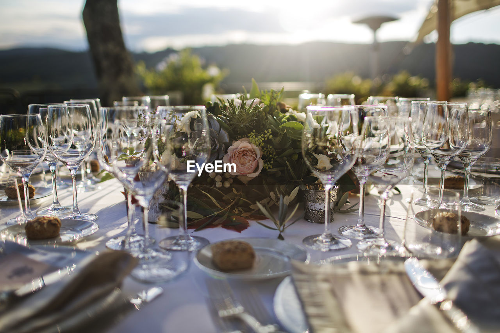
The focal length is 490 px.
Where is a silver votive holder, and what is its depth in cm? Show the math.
Pixel: (317, 202)
Endpoints: (313, 222), (321, 184)
Apparent span = sqrt((321 - 313)^2 + (222 - 184)^2) = 39 px
Actual span ≈ 7.2 cm
Distance from the camera = focal length * actual span / apparent span = 490 * 7.2 / 39 = 90.5 cm
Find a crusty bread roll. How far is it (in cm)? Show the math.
Pixel: (233, 255)
Endpoints: (212, 254), (255, 256)
Apparent span = sqrt((255 - 212)^2 + (256 - 254)^2) = 43 px
Actual span ≈ 5.7 cm
Distance from the camera = focal length * actual span / apparent span = 490 * 5.7 / 43 = 65.0 cm
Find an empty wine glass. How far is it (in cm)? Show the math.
Pixel: (179, 158)
Endpoints: (181, 106), (183, 249)
Apparent span = sqrt((183 - 181)^2 + (249 - 106)^2) = 143 px
Actual span ≈ 21.5 cm
Distance from the camera = focal length * actual span / apparent span = 490 * 21.5 / 143 = 73.7 cm
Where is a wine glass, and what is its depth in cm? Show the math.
Pixel: (328, 161)
Endpoints: (327, 250), (328, 106)
Apparent span = sqrt((328 - 327)^2 + (250 - 106)^2) = 144 px
Actual span ≈ 22.8 cm
Distance from the camera = focal length * actual span / apparent span = 490 * 22.8 / 144 = 77.6 cm
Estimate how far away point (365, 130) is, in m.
0.787
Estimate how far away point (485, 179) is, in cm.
108.9
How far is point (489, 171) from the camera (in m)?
1.081
